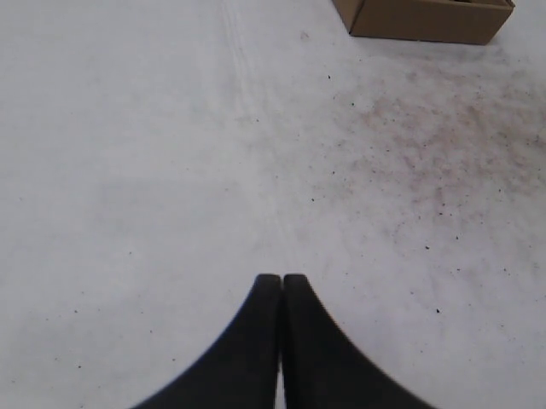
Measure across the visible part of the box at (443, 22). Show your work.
Real span ≈ 15.5 cm
Opposite edges: (343, 22), (504, 22)
Span in the image = 504 − 343 = 161 px
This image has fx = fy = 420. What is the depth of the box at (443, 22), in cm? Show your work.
Distance from the camera = focal length × real span / span in the image = 420 × 15.5 / 161 = 40.4 cm
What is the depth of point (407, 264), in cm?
23.6
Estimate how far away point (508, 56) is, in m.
0.413
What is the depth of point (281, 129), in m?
0.283
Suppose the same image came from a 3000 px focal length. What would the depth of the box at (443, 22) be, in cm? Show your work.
Distance from the camera = focal length × real span / span in the image = 3000 × 15.5 / 161 = 288.8 cm
